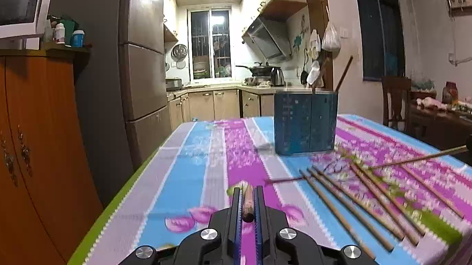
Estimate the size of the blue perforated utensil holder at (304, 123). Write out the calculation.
True span ≈ 14.1 cm
Edge pixels: (305, 91), (305, 154)
Apparent span = 154 - 91 = 63 px
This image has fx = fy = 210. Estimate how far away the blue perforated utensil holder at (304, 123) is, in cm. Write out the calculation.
Distance = focal length × true span / apparent span = 210 × 14.1 / 63 = 47.0 cm
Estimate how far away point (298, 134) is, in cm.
45.7
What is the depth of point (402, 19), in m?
1.721
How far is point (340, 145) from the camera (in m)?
0.514
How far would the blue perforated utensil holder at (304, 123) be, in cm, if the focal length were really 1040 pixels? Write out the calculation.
Distance = focal length × true span / apparent span = 1040 × 14.1 / 63 = 232.8 cm
